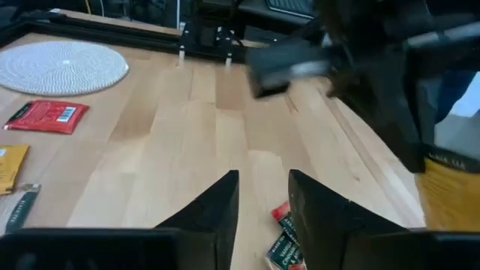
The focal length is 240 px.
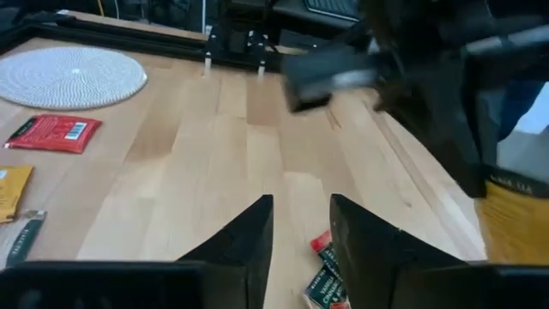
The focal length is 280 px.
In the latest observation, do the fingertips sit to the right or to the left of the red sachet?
Right.
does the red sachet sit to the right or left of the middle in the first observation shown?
Left.
